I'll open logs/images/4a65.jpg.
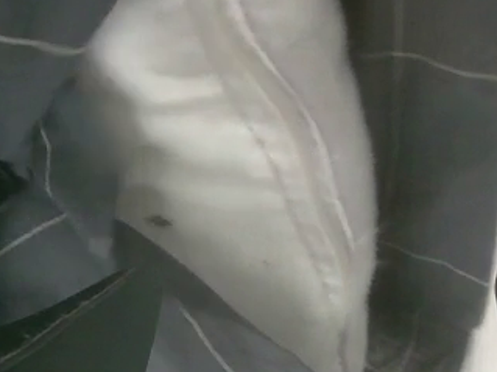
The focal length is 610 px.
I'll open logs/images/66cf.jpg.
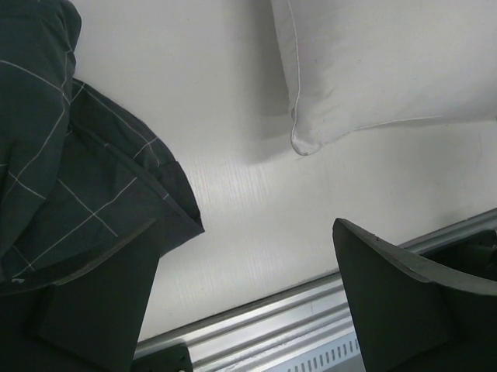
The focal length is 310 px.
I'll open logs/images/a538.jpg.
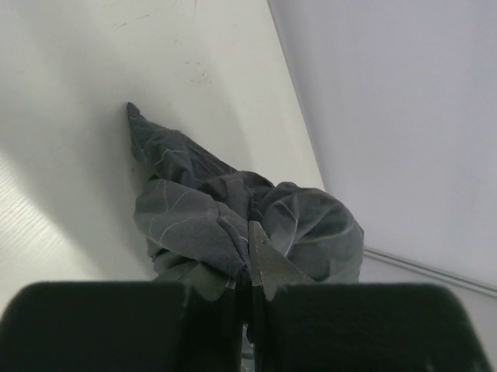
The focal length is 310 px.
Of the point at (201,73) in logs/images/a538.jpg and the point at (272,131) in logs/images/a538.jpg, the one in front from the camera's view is the point at (201,73) in logs/images/a538.jpg.
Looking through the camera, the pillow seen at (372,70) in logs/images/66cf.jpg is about 319 mm away.
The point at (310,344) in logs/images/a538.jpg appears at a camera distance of 29 mm.
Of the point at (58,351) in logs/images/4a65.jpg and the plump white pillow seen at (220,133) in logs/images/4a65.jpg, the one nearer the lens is the point at (58,351) in logs/images/4a65.jpg.
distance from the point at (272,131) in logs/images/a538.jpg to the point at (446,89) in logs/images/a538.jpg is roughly 345 mm
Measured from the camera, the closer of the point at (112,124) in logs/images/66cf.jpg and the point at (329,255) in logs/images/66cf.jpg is the point at (112,124) in logs/images/66cf.jpg.
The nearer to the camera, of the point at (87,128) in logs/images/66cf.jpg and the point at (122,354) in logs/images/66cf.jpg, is the point at (122,354) in logs/images/66cf.jpg.
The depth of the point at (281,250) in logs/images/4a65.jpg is 188 mm.
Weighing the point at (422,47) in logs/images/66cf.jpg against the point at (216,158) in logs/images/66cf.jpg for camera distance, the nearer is the point at (422,47) in logs/images/66cf.jpg.
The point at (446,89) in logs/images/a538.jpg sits 563 mm from the camera.
